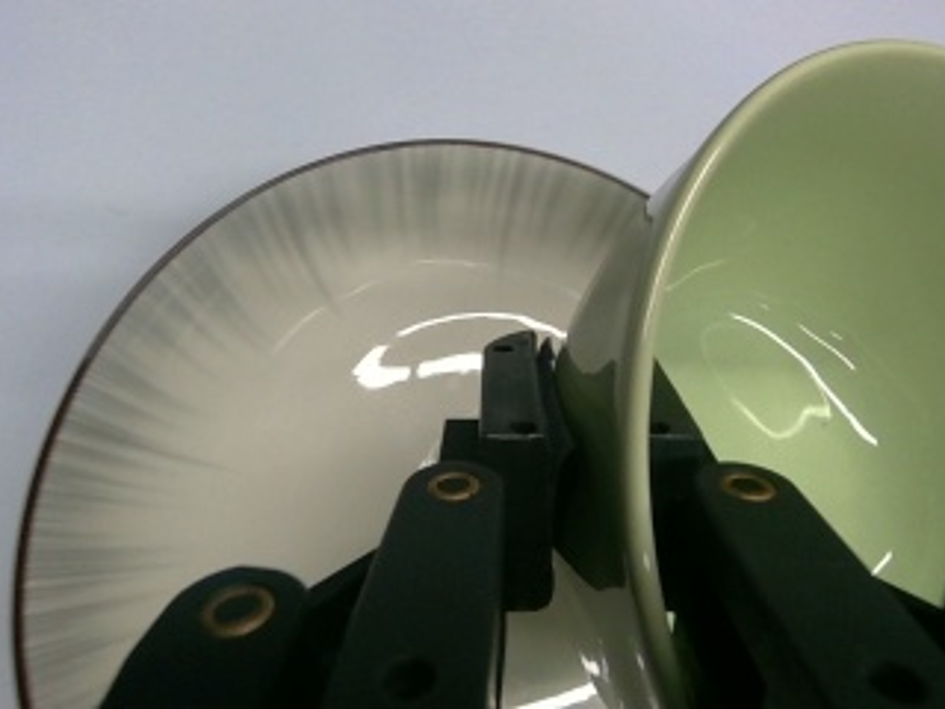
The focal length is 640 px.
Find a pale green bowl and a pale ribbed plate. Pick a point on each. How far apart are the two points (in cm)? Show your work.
Pale green bowl: at (866, 290), depth ≈ 16.4 cm
Pale ribbed plate: at (279, 370), depth ≈ 14.8 cm
Offset in the image plane ≈ 14.6 cm
Depth offset = 16.4 - 14.8 = 1.6 cm
Total distance = √(offset in the image plane² + depth offset²) = √(14.6² + 1.6²) = 14.7 cm
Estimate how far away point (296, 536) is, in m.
0.14
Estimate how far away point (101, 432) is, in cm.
11.7
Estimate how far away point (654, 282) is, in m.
0.08
